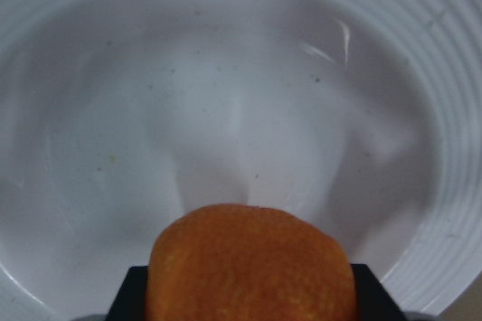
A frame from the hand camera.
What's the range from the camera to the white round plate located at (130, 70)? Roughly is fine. The estimated depth of the white round plate located at (130, 70) from the camera is 146 millimeters.
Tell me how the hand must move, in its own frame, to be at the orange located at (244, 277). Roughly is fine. The end effector reaches the orange located at (244, 277) with its fingertips after moving 4 millimeters left, 24 millimeters up and 45 millimeters back.
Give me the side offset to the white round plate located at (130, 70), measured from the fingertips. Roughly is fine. The off-center distance of the white round plate located at (130, 70) from the gripper centerline is 41 millimeters left.
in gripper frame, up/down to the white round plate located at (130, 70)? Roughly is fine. On the wrist cam picture, the white round plate located at (130, 70) is away from where the fingers aim, vertically, by 81 millimeters up.
